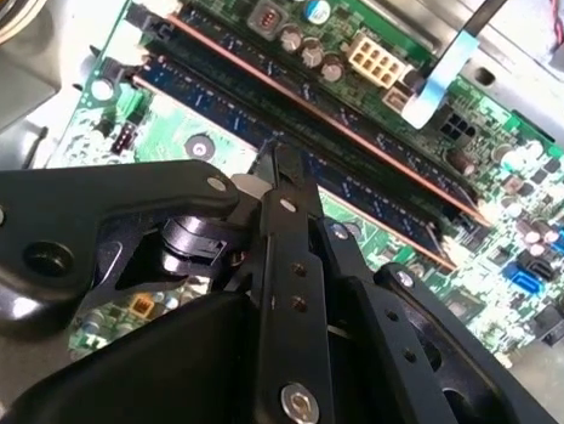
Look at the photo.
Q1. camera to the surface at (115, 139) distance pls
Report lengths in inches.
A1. 7.5 inches

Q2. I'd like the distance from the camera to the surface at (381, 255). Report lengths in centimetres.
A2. 22.3 centimetres

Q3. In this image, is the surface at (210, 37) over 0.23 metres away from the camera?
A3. nope

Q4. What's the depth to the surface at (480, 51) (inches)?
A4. 7.4 inches

